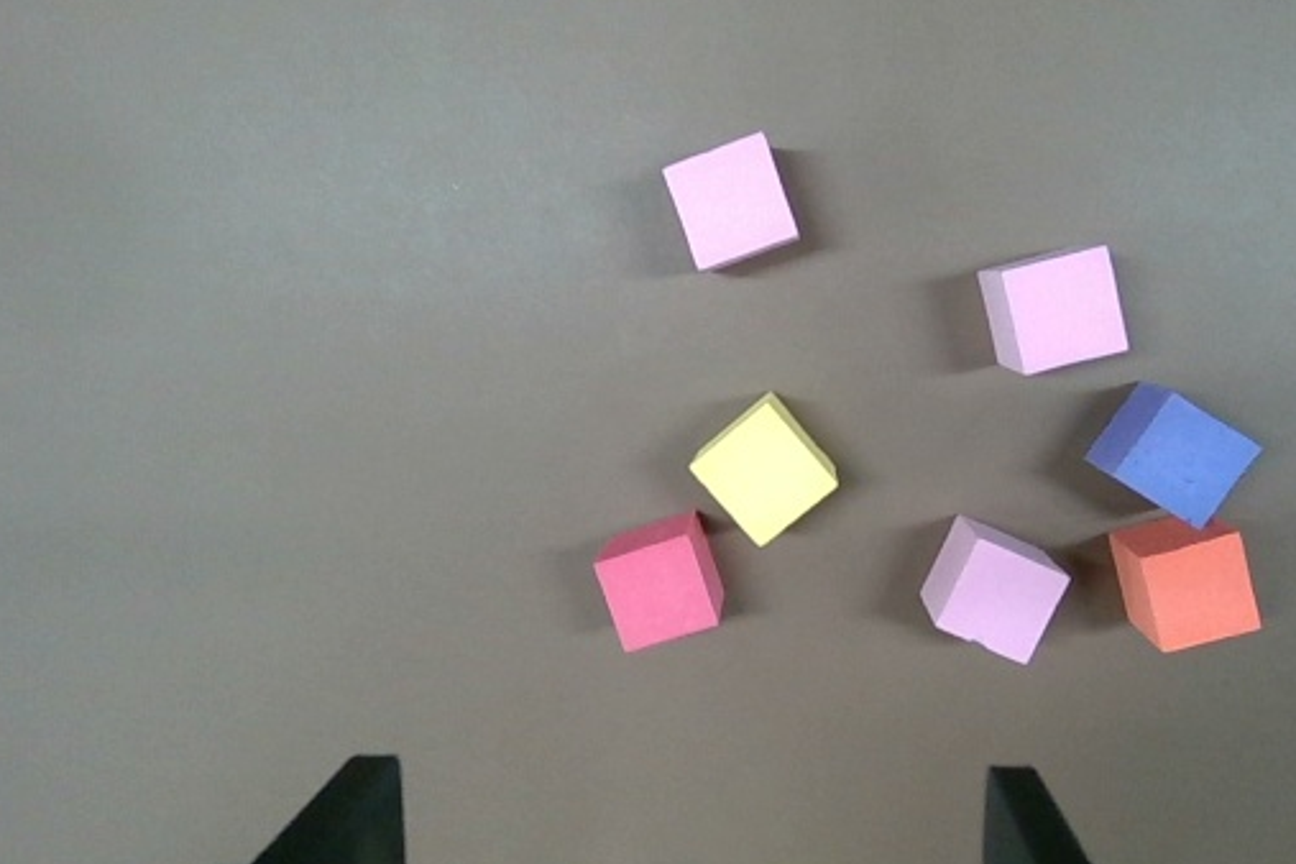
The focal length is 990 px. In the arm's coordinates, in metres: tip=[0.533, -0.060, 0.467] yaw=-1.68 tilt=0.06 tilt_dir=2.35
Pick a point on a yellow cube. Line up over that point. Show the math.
Yellow cube: pixel (763, 469)
Spot straight below the gripper: (765, 456)
Gap right in the image ≈ -0.001 m
Gap up in the image ≈ -0.007 m
Image right, in the arm's axes = (cos(yaw), sin(yaw)) = (cos(-1.68), sin(-1.68)) = (-0.109, -0.994)
Image up, in the arm's axes = (-sin(yaw), cos(yaw)) = (0.994, -0.109)
Move = gap right * image right + gap up * image up = -0.001 * (-0.109, -0.994) + (-0.007) * (0.994, -0.109) = (-0.007, 0.002) m
New position = tip + move = (0.533, -0.060) + (-0.007, 0.002) = (0.526, -0.058) m
Length of the move = sqrt((-0.007)^2 + 0.002^2) = 0.007 m
Lined up to begin with (within 0.02 m)? 0.007 < 0.02, so yes
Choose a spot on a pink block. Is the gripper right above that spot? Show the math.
Pink block: pixel (729, 190)
Spot straight below the gripper: (765, 456)
Gap right in the image ≈ -0.017 m
Gap up in the image ≈ 0.150 m
Image right, in the arm's axes = (cos(yaw), sin(yaw)) = (cos(-1.68), sin(-1.68)) = (-0.109, -0.994)
Image up, in the arm's axes = (-sin(yaw), cos(yaw)) = (0.994, -0.109)
Move = gap right * image right + gap up * image up = -0.017 * (-0.109, -0.994) + 0.150 * (0.994, -0.109) = (0.151, 0.001) m
New position = tip + move = (0.533, -0.060) + (0.151, 0.001) = (0.684, -0.059) m
Length of the move = sqrt(0.151^2 + 0.001^2) = 0.151 m
Lined up (within 0.02 m)? 0.151 >= 0.02, so no
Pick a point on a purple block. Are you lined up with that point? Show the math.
Purple block: pixel (995, 586)
Spot straight below the gripper: (765, 456)
Gap right in the image ≈ 0.134 m
Gap up in the image ≈ -0.079 m
Image right, in the arm's axes = (cos(yaw), sin(yaw)) = (cos(-1.68), sin(-1.68)) = (-0.109, -0.994)
Image up, in the arm's axes = (-sin(yaw), cos(yaw)) = (0.994, -0.109)
Move = gap right * image right + gap up * image up = 0.134 * (-0.109, -0.994) + (-0.079) * (0.994, -0.109) = (-0.093, -0.125) m
New position = tip + move = (0.533, -0.060) + (-0.093, -0.125) = (0.440, -0.185) m
Length of the move = sqrt((-0.093)^2 + (-0.125)^2) = 0.156 m
Lined up (within 0.02 m)? 0.156 >= 0.02, so no
